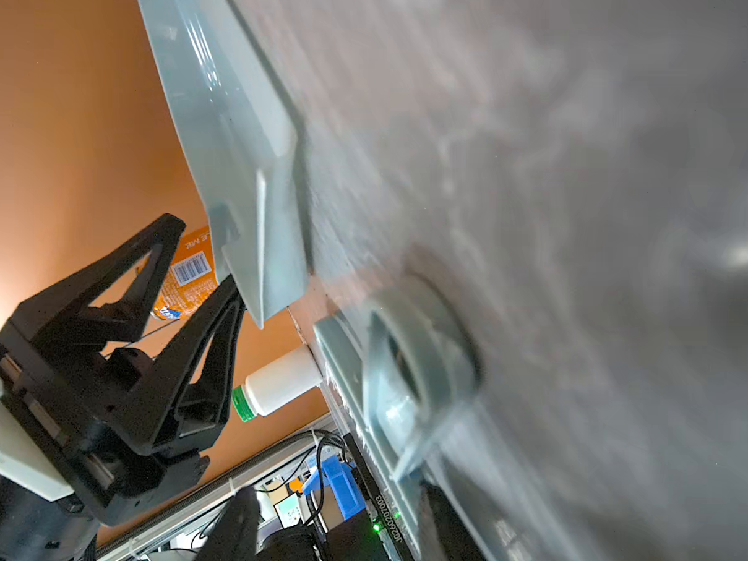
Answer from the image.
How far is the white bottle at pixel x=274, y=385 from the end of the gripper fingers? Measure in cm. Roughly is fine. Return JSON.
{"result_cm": 42}
